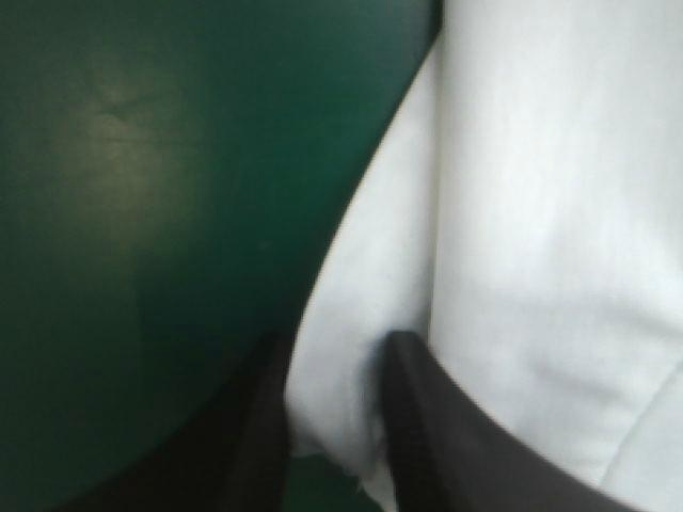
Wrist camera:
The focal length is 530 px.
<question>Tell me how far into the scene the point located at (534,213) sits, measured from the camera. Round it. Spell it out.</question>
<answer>eleven centimetres</answer>
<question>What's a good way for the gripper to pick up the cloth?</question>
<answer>Pinch a loose edge or fold and lift gently</answer>
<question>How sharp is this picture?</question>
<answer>Rather soft and blurry</answer>
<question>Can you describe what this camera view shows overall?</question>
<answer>A white piece of fabric with folds and a seam or crease lies across the right side of the view, over a dark green surface. Dark, blurry shapes that look like the gripper's fingers reach in from the bottom edge, close to the fabric. A soft patch of light reflects off the green surface on the left.</answer>
